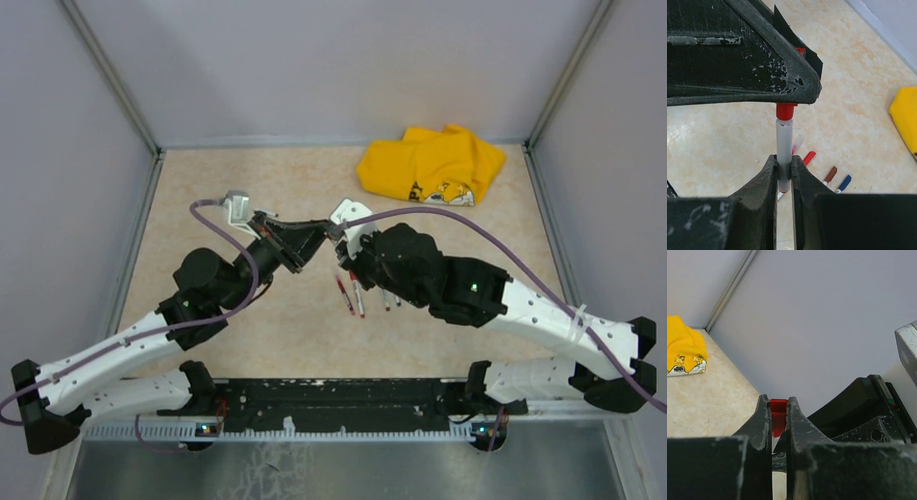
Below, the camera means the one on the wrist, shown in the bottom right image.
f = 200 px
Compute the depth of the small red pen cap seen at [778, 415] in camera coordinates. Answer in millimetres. 104 mm
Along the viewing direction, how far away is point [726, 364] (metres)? 0.772 m
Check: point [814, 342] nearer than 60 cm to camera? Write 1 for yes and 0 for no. 0
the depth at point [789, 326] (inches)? 30.7 in
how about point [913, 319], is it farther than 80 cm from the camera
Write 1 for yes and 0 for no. 0
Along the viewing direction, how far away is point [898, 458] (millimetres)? 33 mm
